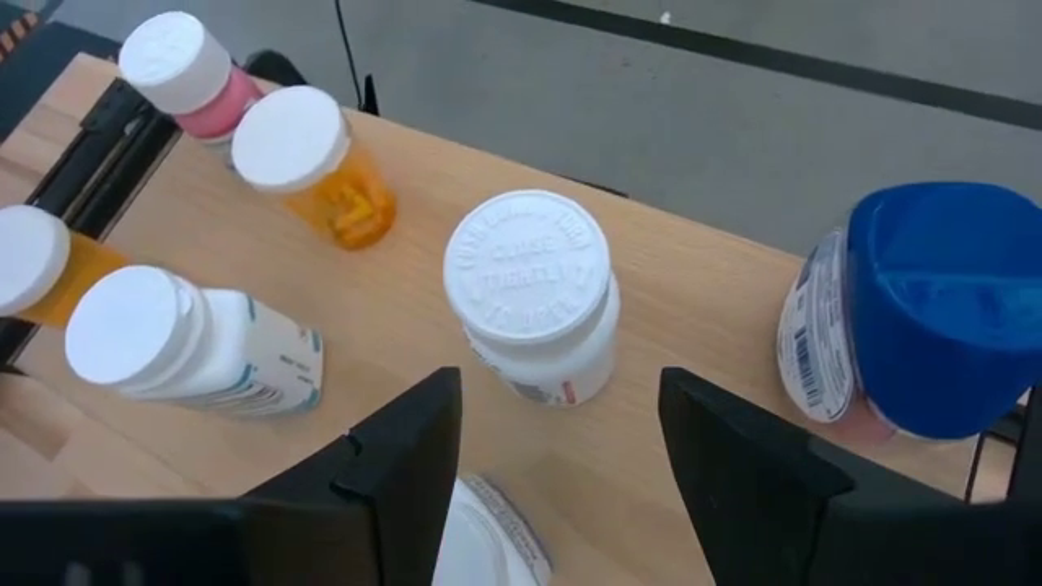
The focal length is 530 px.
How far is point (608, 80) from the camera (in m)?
1.401
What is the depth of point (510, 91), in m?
1.441
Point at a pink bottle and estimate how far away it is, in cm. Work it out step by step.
Pixel: (196, 77)
Endpoints: (158, 109), (218, 41)
Apparent size = √((218 − 158)² + (109 − 41)²) = 91 px
True size ≈ 3.9 cm
Depth = focal length × true size / apparent size = 530 × 3.9 / 91 = 22.7 cm
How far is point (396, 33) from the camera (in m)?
1.587
